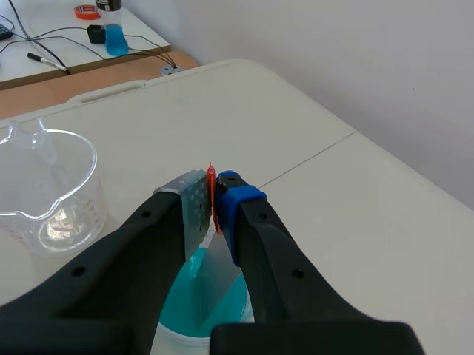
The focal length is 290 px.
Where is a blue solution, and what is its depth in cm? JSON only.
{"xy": [115, 44], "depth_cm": 88.7}
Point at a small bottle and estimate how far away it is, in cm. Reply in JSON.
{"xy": [107, 12], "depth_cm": 81.6}
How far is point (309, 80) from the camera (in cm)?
64.0
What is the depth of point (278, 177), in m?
0.372
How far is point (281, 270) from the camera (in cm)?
6.6
